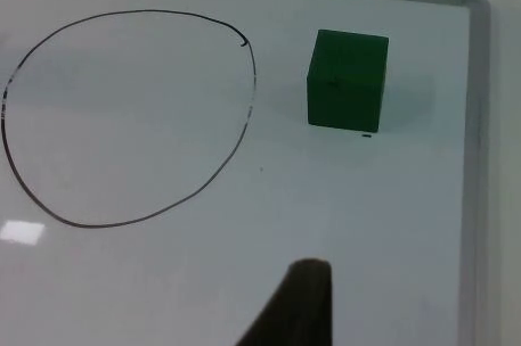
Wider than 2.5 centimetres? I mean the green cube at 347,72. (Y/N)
Y
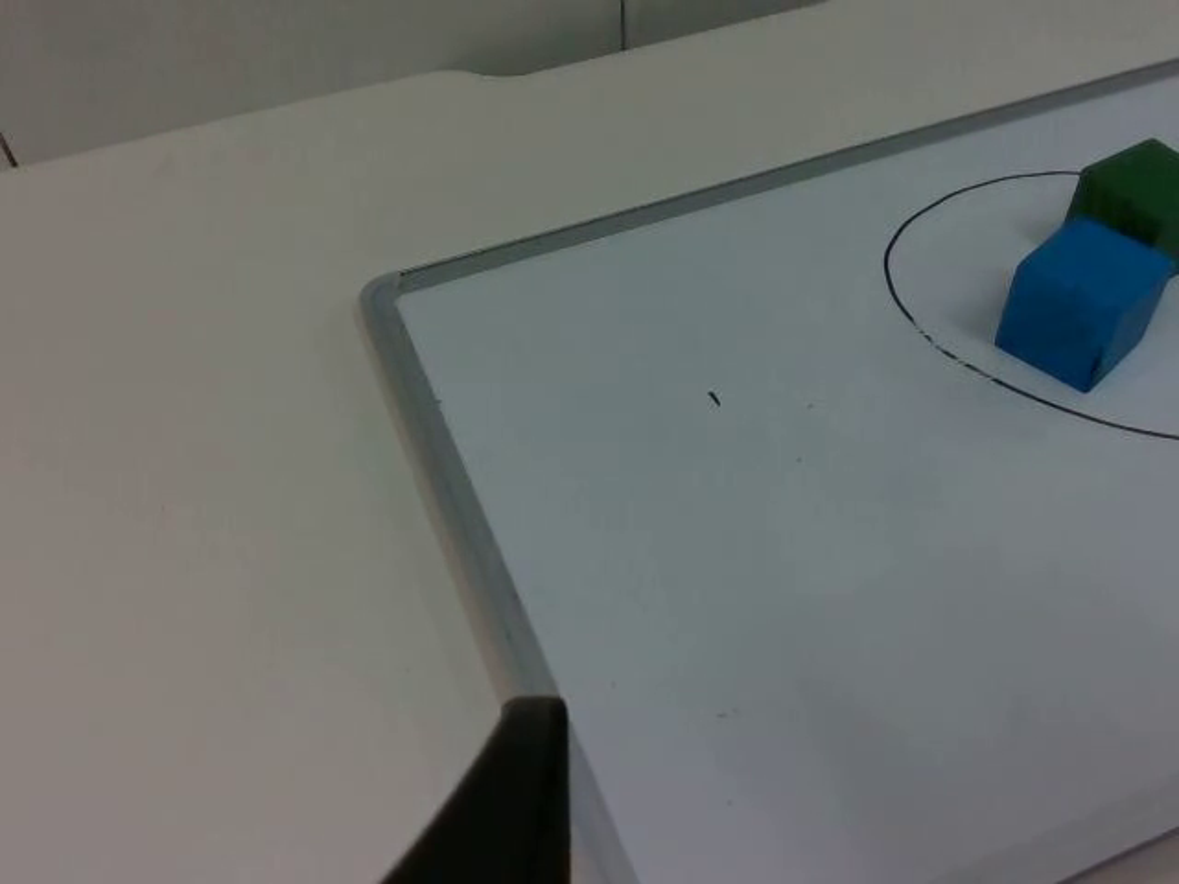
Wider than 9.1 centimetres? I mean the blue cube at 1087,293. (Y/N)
N
